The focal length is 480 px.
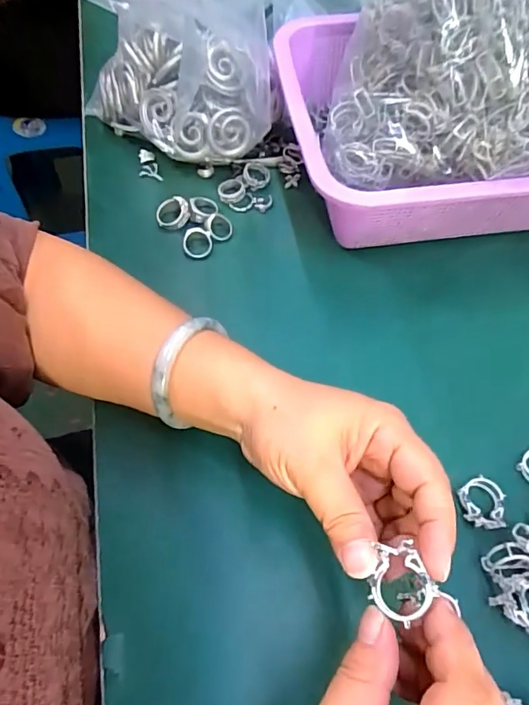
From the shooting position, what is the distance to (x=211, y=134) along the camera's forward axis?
41.9cm

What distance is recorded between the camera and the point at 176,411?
0.900 feet

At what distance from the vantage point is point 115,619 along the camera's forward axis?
263mm

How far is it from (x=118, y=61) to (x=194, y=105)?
0.252ft

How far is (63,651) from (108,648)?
6.7cm

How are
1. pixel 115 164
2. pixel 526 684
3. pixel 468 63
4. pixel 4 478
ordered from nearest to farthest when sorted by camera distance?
pixel 4 478 → pixel 526 684 → pixel 468 63 → pixel 115 164

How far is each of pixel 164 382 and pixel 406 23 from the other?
0.290m

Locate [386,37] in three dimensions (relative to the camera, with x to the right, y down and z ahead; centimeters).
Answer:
(8.5, -22.0, 35.5)

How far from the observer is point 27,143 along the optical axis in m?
0.942

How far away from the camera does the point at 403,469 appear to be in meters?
0.215

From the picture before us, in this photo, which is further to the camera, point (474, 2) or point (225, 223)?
point (225, 223)

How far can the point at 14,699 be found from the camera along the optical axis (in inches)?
6.63

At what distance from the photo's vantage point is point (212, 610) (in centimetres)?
27.0

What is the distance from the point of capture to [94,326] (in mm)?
284

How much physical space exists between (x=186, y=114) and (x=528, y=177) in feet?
0.879

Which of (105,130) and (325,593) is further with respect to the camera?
(105,130)

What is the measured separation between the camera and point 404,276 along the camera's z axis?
1.321ft

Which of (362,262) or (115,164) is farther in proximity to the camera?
(115,164)

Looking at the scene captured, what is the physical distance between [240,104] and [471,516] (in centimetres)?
35.9

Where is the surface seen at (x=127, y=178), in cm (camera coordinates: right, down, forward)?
(-12.4, -15.3, 43.9)

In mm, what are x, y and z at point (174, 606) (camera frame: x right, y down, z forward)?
(-52, 147, 270)

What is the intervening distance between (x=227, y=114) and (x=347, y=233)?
149 mm

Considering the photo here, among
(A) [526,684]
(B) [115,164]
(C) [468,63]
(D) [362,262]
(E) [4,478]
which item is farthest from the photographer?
(B) [115,164]
